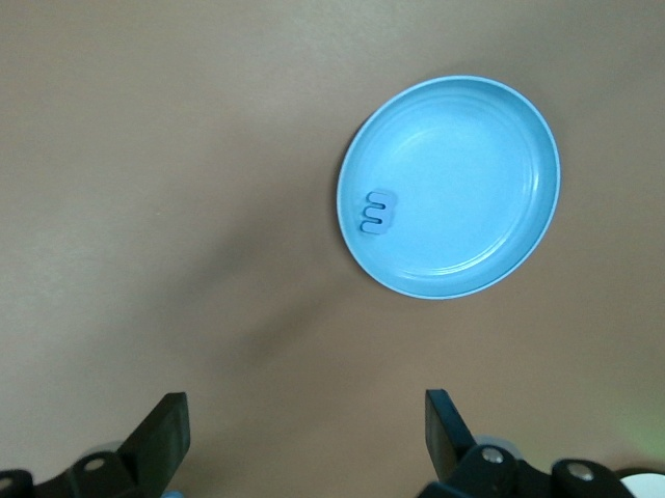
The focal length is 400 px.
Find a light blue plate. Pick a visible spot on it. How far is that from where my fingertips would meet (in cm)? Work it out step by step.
Where the fingertips would meet: pixel (308, 396), depth ≈ 16.4 cm
Light blue plate: pixel (451, 175), depth ≈ 36.5 cm
Forward = object depth - fingertip depth = 36.5 - 16.4 = 20.1 cm
Right of the fingertips ≈ 11.7 cm
Down from the fingertips ≈ -12.8 cm
Straight-line distance = √(forward² + right² + down²) = √(20.1² + 11.7² + (-12.8)²) = 26.5 cm
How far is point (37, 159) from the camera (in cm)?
33.9
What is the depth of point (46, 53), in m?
0.31
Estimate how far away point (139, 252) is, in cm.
37.3
